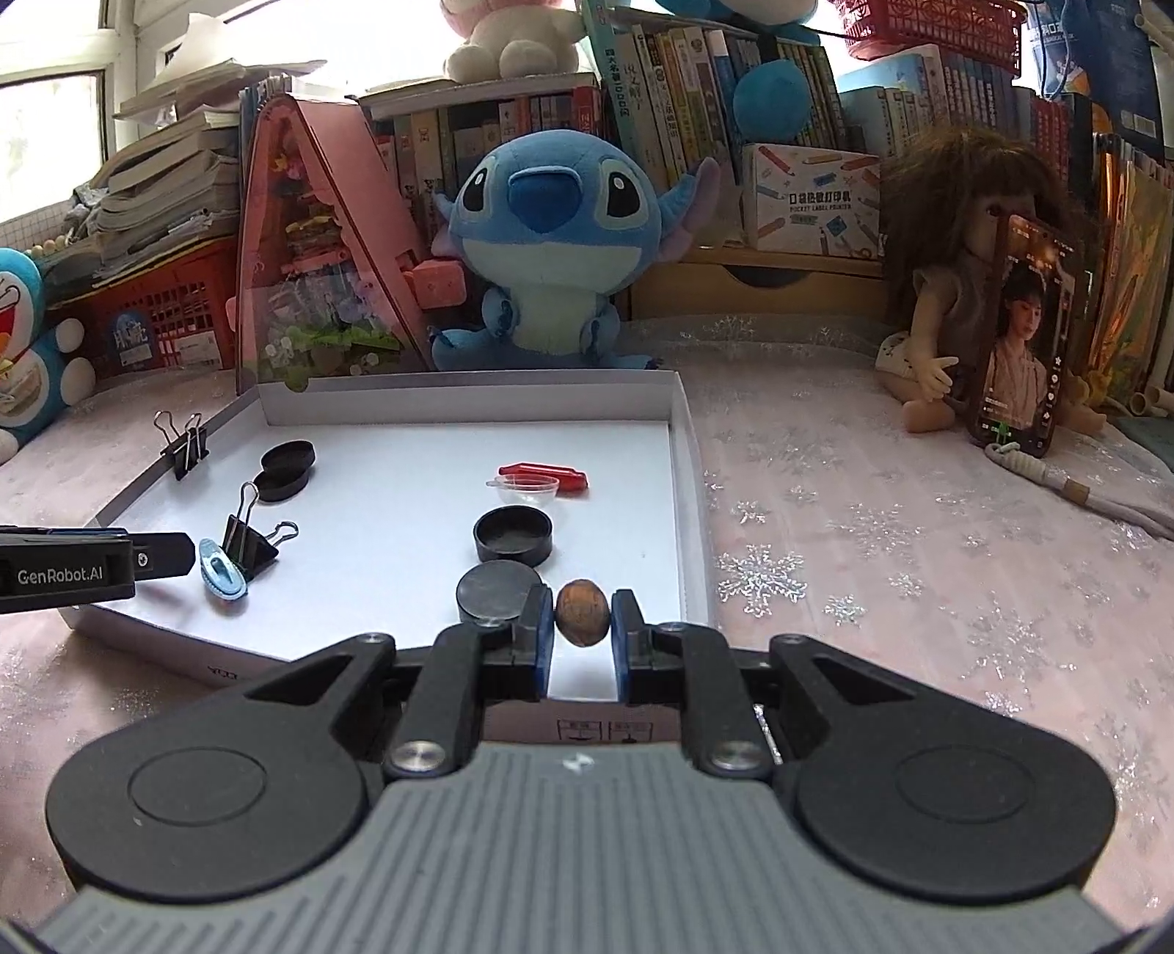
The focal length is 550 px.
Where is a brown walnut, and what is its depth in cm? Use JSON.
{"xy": [582, 611], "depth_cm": 13.5}
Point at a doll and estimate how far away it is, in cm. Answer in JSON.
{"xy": [954, 294], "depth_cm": 32.3}
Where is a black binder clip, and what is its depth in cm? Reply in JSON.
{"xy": [250, 547], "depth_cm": 21.6}
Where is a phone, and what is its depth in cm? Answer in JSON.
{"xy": [1024, 338], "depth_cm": 27.3}
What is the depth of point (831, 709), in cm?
6.2
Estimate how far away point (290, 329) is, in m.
0.375
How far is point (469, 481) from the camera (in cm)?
28.1
